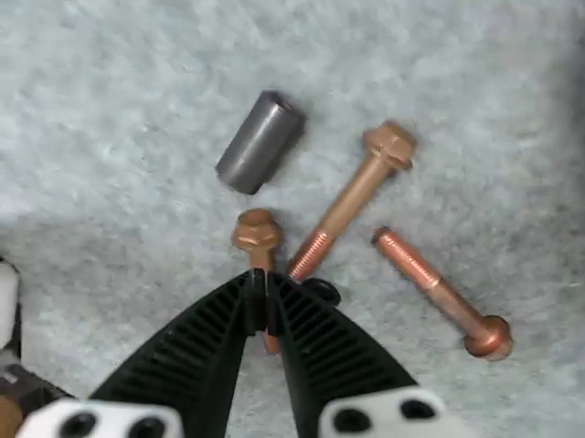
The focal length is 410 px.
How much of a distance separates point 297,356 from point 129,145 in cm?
10.5

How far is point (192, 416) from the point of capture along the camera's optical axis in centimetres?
7.7

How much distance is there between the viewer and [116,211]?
0.558 ft

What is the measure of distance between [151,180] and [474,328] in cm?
14.3

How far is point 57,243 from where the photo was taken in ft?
0.584

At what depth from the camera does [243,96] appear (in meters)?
0.144

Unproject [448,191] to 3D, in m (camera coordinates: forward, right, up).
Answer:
(0.157, 0.063, 0.009)

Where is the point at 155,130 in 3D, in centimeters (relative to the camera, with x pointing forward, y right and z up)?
(15.3, -4.6, 3.1)

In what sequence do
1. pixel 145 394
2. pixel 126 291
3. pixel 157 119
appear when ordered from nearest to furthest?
pixel 145 394 → pixel 157 119 → pixel 126 291

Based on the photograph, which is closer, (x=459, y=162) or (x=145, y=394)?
(x=145, y=394)

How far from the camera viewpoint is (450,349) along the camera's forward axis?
0.196 meters

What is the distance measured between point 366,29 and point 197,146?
7.1 cm

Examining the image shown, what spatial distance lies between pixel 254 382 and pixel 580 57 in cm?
19.3

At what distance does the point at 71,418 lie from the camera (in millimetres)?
73

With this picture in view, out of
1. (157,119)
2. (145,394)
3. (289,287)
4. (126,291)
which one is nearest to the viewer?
(145,394)

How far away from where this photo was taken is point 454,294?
167 mm

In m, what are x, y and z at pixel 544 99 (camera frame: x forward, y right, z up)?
(0.139, 0.087, 0.038)

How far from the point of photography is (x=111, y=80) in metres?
0.143

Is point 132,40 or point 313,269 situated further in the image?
point 313,269

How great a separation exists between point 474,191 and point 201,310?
0.361ft

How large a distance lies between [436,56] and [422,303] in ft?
0.341

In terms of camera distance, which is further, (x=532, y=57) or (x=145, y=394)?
(x=532, y=57)

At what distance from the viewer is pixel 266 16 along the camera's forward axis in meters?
0.131
